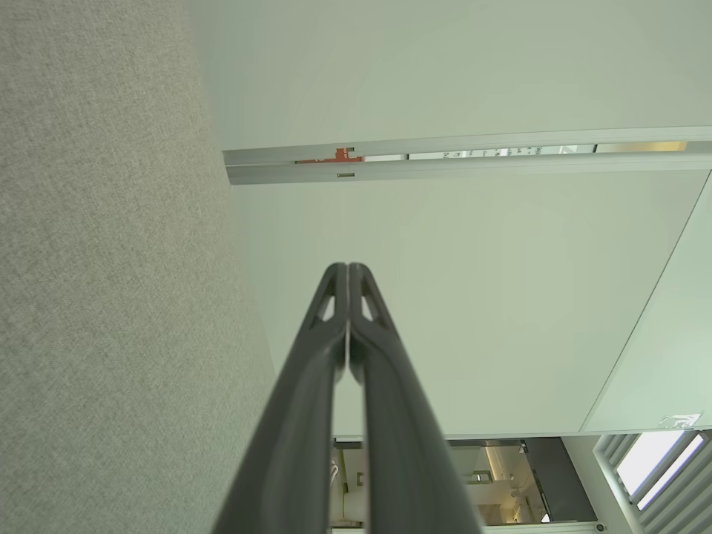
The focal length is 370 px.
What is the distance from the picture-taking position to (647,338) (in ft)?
3.093

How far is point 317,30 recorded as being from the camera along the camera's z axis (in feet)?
1.866

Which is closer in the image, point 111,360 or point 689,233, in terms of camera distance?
point 111,360

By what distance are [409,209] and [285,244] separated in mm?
285

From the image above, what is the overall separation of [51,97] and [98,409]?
0.537 ft

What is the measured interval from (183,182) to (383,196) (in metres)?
0.496

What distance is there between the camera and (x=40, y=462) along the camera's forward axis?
0.502ft

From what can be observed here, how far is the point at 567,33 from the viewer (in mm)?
571

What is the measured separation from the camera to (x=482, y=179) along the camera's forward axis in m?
0.711

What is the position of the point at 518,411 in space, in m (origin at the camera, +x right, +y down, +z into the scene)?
(0.491, 0.434, 1.112)

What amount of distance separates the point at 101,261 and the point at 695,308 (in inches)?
47.48

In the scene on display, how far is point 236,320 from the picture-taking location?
40.0cm

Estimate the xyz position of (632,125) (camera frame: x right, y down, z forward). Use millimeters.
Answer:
(506, -258, 650)

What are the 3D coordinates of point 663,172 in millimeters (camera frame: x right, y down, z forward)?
(600, -184, 697)

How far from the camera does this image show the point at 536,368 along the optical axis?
100.2cm

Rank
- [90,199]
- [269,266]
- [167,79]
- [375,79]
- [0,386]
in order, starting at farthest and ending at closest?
[269,266], [375,79], [167,79], [90,199], [0,386]

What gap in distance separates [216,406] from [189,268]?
0.136m

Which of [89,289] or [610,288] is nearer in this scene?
[89,289]

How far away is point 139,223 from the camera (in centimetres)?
22.7

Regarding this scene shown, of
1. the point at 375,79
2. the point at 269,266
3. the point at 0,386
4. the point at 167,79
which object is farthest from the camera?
the point at 269,266

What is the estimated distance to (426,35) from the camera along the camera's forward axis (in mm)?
575

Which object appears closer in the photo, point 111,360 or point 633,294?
point 111,360

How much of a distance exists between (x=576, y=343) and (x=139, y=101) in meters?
1.056
